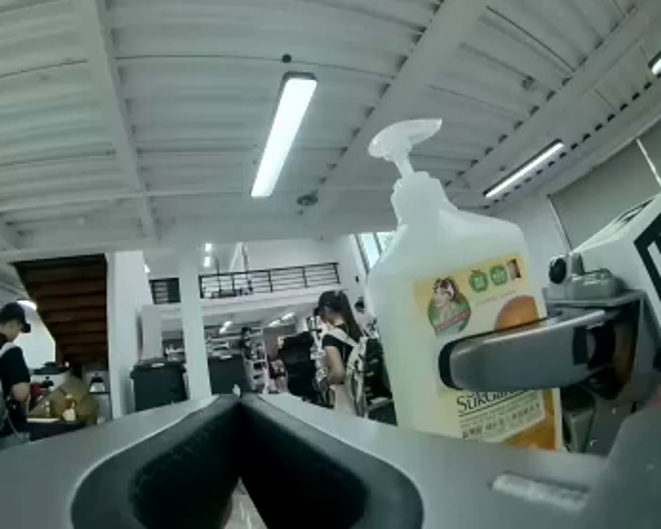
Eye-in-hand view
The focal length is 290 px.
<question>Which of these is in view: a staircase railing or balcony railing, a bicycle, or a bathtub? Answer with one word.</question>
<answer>Railing</answer>
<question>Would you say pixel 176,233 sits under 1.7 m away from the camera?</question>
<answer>No.</answer>
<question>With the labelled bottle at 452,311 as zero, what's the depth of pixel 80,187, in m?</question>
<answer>1.59 m.</answer>
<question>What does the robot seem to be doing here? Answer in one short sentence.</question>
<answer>A gripper seems to be holding or handling a pump bottle.</answer>
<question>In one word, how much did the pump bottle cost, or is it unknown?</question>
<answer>Unknown</answer>
